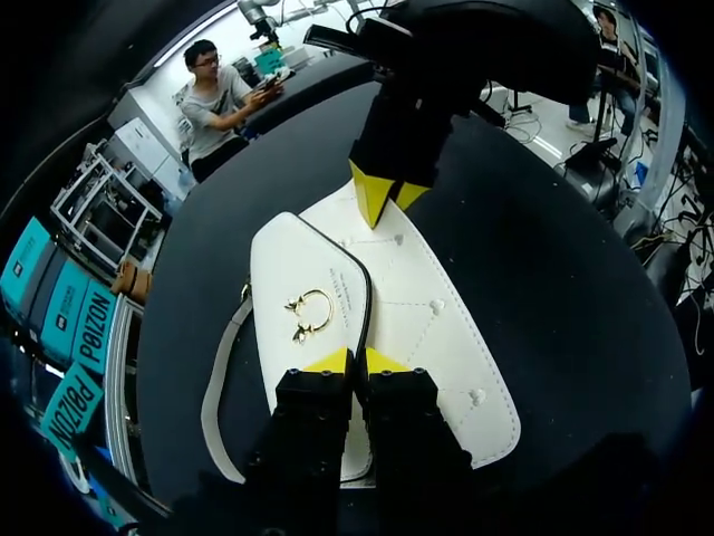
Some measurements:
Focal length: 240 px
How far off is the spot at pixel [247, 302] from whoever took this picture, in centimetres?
21.6 cm.
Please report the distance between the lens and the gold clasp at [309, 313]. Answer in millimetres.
138 mm.
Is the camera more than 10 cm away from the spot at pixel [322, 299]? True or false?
True.
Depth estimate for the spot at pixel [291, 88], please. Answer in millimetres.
886 mm.
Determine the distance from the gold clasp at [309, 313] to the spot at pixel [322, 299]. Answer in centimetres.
1.2 cm.
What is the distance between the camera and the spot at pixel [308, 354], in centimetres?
12.6 cm.
